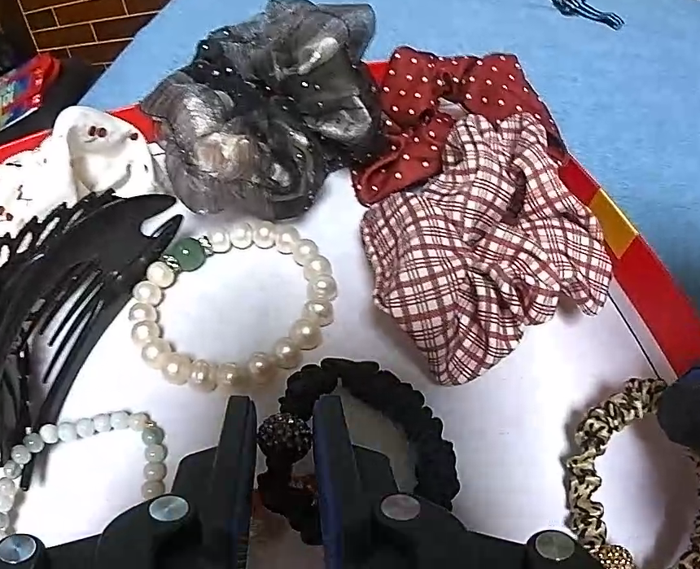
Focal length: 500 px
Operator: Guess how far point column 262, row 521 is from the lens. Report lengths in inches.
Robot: Roughly 4.8 in.
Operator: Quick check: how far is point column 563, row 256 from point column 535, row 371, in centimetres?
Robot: Approximately 3.8 cm.
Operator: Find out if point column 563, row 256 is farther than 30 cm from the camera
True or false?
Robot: False.
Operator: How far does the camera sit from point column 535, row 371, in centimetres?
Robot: Point column 535, row 371 sits about 15.5 cm away.
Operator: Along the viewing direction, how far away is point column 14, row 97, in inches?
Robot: Estimated at 30.9 in.
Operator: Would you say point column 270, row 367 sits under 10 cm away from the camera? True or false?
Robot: False.
